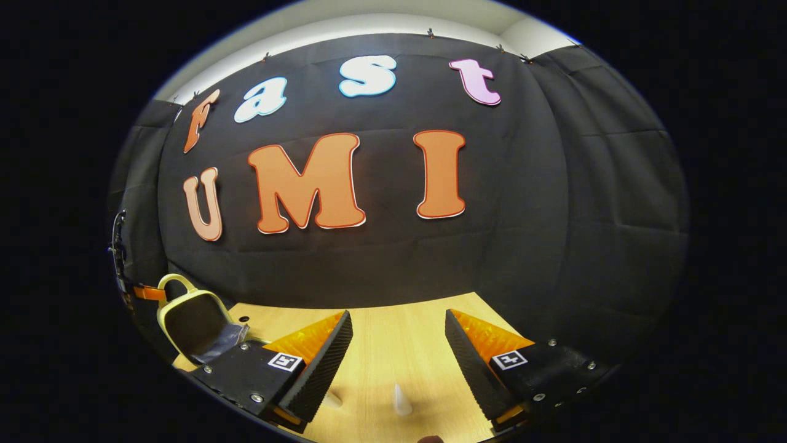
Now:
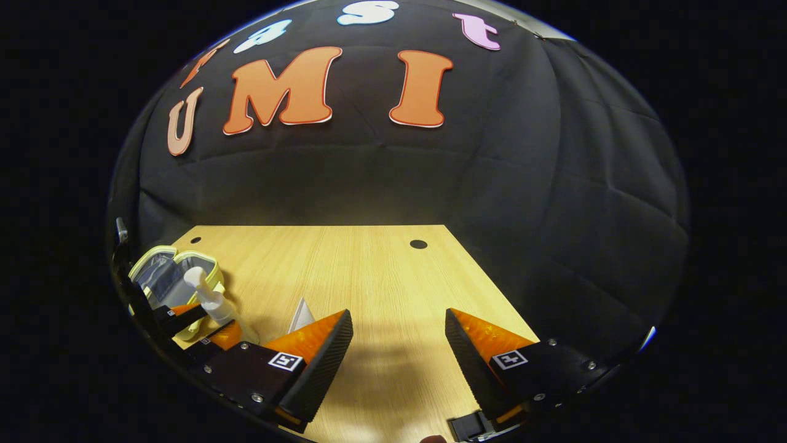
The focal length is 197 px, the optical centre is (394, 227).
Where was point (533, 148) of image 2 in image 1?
[545, 210]
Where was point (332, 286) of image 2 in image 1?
[393, 365]
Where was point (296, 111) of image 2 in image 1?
[330, 215]
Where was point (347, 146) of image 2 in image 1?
[383, 242]
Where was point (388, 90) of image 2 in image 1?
[411, 183]
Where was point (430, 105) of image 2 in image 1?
[452, 193]
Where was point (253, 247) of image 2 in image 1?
hidden
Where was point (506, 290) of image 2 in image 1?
[535, 334]
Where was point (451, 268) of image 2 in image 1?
hidden
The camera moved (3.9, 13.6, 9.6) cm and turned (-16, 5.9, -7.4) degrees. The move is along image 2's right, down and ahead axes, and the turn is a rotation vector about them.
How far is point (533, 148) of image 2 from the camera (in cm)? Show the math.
Same point in image 1: (545, 210)
Lens distortion: too large to triangulate
Estimated depth ≈ 48.1 cm
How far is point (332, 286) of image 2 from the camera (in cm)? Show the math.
Same point in image 1: (393, 365)
Lens distortion: too large to triangulate
Estimated depth ≈ 39.9 cm
